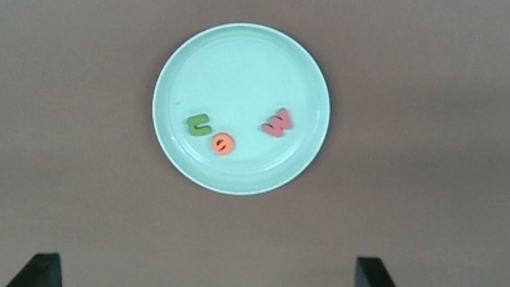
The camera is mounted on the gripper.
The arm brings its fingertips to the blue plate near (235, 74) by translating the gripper 0.3 cm right, 2.6 cm up and 41.3 cm forward.
